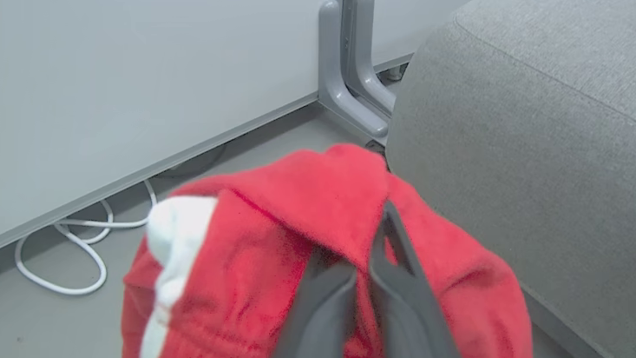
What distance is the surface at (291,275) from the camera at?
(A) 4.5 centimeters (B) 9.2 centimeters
B
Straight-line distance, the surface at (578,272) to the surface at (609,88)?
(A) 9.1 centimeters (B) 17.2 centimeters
B
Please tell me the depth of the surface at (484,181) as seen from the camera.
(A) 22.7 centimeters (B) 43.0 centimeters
B
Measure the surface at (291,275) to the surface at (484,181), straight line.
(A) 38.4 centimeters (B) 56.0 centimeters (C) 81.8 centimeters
A
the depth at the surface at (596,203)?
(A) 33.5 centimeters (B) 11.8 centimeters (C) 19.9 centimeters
A
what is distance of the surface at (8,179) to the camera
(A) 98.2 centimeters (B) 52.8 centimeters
B
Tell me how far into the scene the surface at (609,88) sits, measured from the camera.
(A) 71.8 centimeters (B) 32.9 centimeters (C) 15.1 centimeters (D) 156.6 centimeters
B
